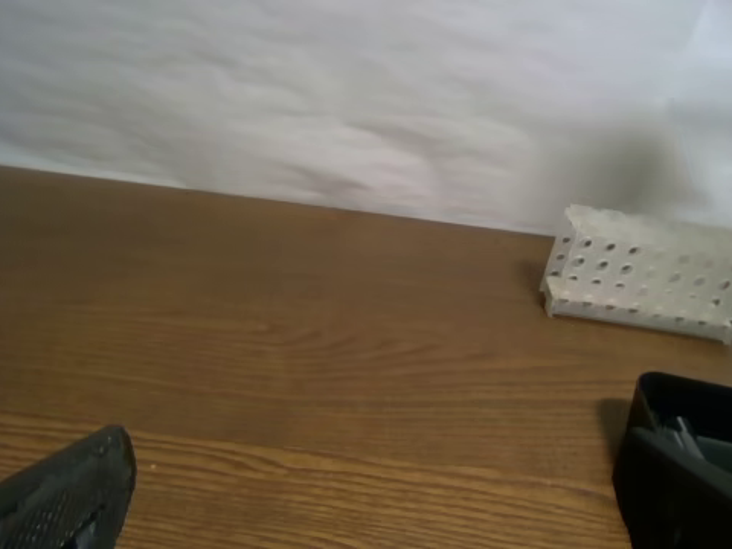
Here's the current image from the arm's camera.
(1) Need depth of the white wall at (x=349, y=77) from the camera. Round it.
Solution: 22 in
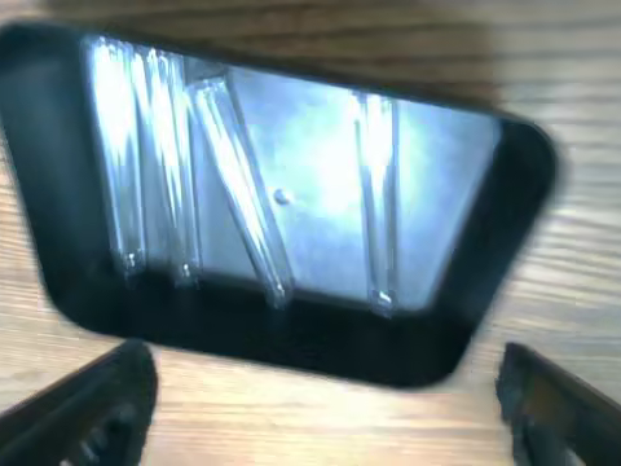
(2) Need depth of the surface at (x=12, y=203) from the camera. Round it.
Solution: 8 in
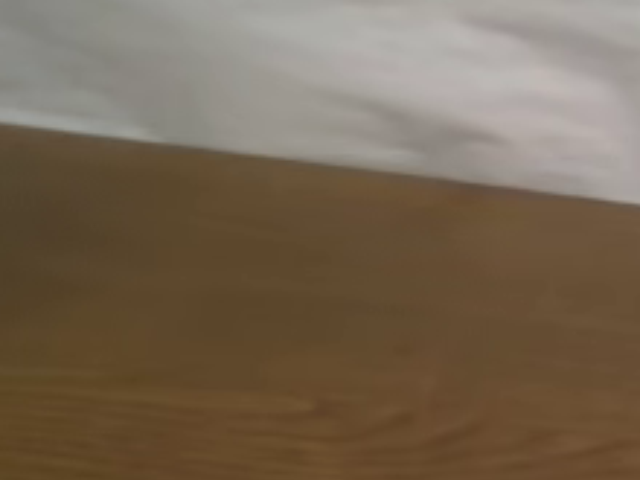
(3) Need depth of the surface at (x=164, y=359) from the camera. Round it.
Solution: 18 in
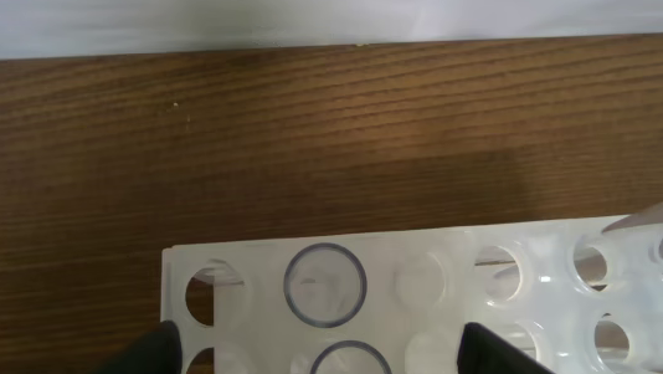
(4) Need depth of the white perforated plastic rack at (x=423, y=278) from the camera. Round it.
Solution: 5 in
